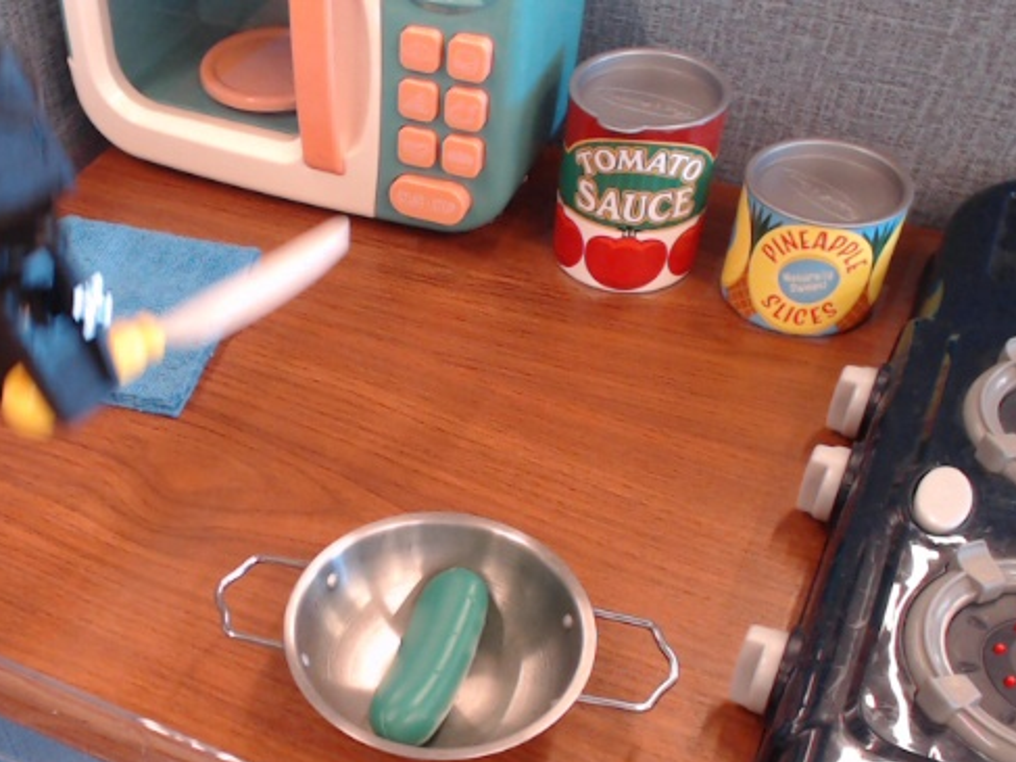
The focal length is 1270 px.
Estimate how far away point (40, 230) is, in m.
0.36
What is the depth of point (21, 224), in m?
0.37
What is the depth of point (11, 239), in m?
0.36
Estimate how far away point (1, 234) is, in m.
0.37
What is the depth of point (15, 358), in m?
0.43
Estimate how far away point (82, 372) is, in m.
0.40
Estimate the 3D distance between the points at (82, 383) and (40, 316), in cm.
3.1
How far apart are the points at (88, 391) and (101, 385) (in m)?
0.005
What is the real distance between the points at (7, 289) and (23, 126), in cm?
5.0
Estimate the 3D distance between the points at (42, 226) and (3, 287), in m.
0.03
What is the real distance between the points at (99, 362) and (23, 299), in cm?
3.9
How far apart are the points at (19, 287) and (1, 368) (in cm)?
5.9
